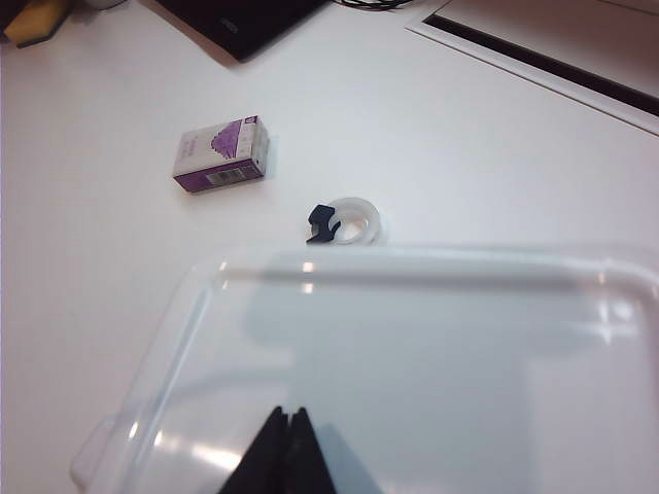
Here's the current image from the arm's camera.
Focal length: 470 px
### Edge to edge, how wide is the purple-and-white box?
around 5.4 centimetres

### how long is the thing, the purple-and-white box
around 8.2 centimetres

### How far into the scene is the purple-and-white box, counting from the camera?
around 39.0 centimetres

